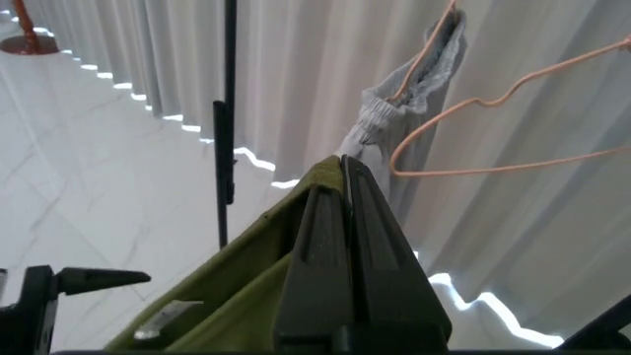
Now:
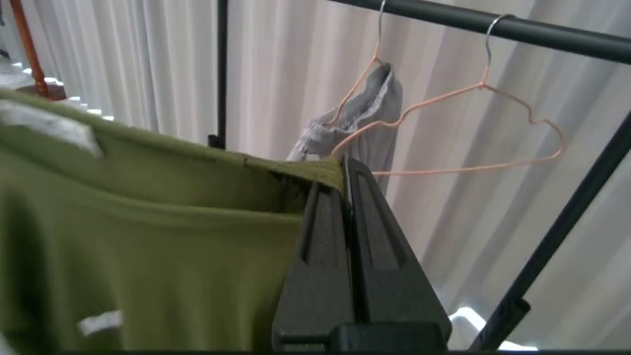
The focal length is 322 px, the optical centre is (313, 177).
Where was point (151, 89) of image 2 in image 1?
[149, 43]
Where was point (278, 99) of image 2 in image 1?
[292, 57]
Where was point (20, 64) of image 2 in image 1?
[8, 12]
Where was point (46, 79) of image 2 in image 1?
[36, 29]
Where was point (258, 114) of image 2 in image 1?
[269, 75]
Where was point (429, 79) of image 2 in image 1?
[476, 37]
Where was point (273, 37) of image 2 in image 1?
out of view
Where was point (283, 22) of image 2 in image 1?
out of view
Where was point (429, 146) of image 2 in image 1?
[467, 118]
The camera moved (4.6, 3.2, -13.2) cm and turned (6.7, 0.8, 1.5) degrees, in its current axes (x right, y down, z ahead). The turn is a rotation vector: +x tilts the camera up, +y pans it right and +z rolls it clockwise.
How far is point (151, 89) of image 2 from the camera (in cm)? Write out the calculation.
Same point in image 1: (149, 43)
Lens distortion: small
With the camera's turn undone = (149, 43) rotated by (-6.7, -0.8, -1.5) degrees = (147, 89)
Shift in x = 147 − 151 = -4 px, too small to triangulate
Depth ≈ 183.2 cm
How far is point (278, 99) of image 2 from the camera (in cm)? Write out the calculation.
Same point in image 1: (292, 57)
Lens distortion: small
With the camera's turn undone = (292, 57) rotated by (-6.7, -0.8, -1.5) degrees = (286, 99)
Shift in x = 286 − 278 = 8 px, too small to triangulate
Depth ≈ 142.4 cm
